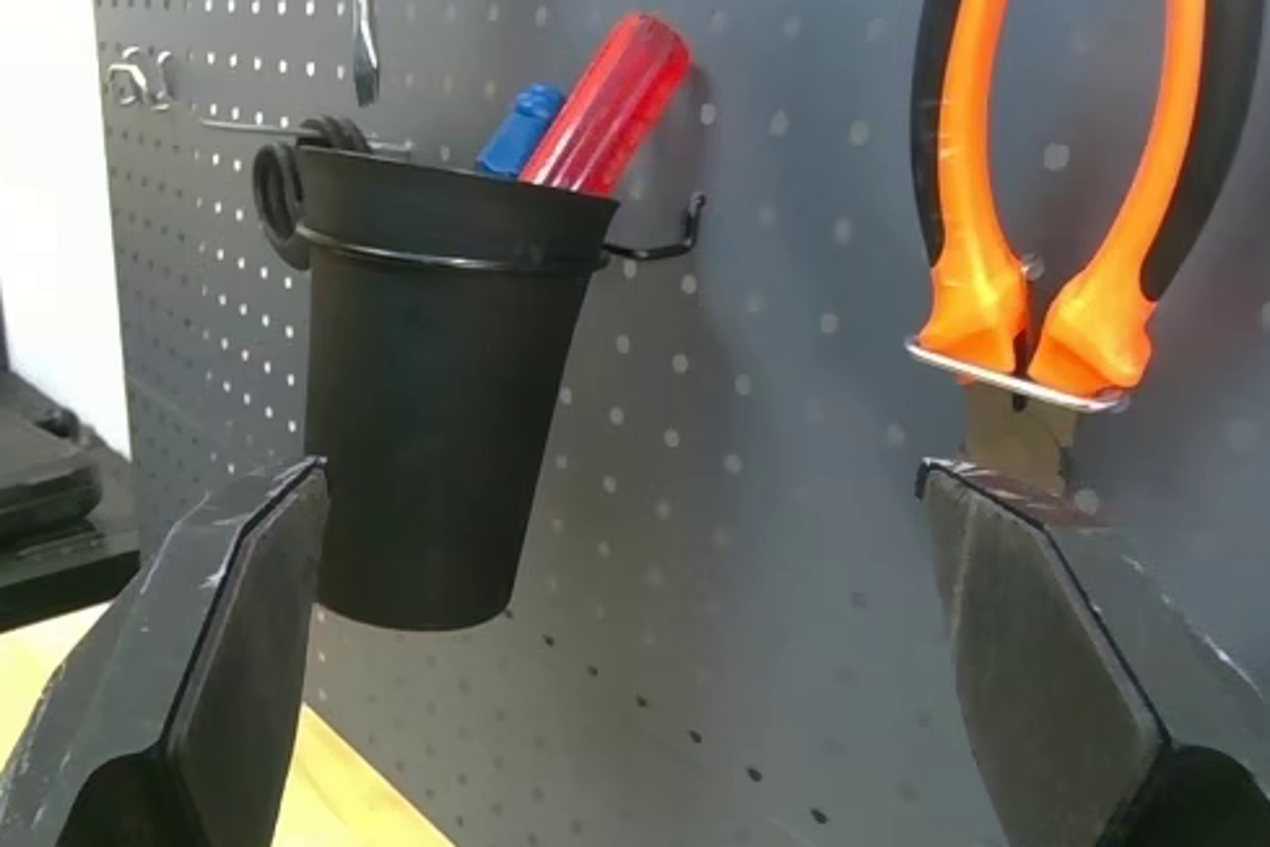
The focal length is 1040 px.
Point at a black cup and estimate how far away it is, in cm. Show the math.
Location: (448, 274)
Edges: (375, 625), (458, 173)
Size in pixels = sqrt((458 - 375)^2 + (625 - 173)^2) = 460 px
Physical size ≈ 11.9 cm
Depth = focal length * physical size / size in pixels = 1040 * 11.9 / 460 = 26.9 cm
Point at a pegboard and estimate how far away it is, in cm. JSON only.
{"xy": [715, 676], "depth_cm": 33.0}
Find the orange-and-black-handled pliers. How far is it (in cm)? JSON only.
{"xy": [1089, 357], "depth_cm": 20.0}
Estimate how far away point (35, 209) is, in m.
1.223
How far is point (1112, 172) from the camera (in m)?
0.217
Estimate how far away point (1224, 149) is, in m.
0.176
